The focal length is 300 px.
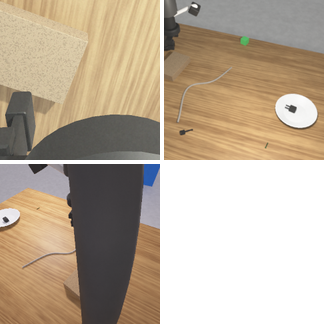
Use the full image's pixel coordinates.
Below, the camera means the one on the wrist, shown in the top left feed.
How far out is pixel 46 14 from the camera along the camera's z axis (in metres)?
0.364

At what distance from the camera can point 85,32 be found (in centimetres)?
37.4

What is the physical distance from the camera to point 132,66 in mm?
395

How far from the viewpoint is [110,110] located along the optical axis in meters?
0.425

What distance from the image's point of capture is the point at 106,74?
15.77 inches

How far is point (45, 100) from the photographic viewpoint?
16.49 inches

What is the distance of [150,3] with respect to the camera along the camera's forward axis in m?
0.358

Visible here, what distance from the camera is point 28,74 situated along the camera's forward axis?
0.363 metres

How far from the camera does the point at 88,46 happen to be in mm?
383

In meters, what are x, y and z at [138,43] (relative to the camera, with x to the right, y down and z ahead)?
(0.074, -0.045, 0.381)
